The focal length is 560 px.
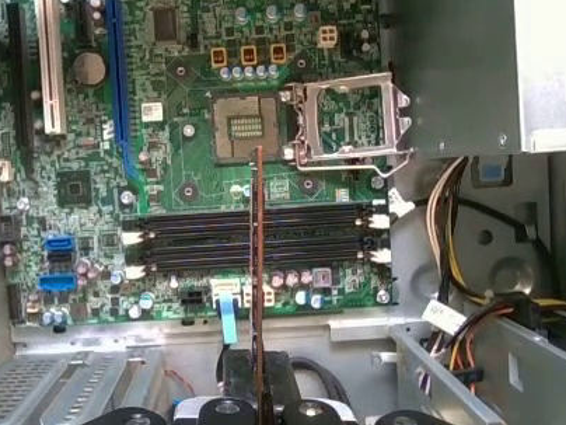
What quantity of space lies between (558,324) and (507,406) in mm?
53

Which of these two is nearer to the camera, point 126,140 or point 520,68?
point 520,68

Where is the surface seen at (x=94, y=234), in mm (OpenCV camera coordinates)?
(-120, 14, 341)

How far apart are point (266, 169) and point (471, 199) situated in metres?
0.135

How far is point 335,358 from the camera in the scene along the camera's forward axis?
1.239 ft

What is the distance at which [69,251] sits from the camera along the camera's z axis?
33.5 cm

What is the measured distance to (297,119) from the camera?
343 mm

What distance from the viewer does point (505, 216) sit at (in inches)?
14.69

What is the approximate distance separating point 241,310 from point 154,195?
0.090 metres

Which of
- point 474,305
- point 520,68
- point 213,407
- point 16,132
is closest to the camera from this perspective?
point 213,407

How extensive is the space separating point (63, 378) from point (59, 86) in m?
0.172

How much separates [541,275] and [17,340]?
345 millimetres

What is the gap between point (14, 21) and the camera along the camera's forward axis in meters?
0.318

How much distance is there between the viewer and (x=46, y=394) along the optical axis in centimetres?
28.2

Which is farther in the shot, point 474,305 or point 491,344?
point 474,305

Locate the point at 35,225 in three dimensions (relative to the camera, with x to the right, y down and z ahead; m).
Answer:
(-0.157, 0.008, 0.336)

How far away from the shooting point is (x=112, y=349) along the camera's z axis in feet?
1.156

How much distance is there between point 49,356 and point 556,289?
1.078ft

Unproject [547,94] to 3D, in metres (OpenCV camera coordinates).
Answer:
(0.097, -0.044, 0.214)

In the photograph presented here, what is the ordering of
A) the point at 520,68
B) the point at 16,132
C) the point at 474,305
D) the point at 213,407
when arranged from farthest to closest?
the point at 474,305
the point at 16,132
the point at 520,68
the point at 213,407

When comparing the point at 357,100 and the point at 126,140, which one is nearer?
the point at 126,140

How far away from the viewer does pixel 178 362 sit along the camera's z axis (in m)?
0.367

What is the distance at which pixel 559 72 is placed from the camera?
8.43 inches
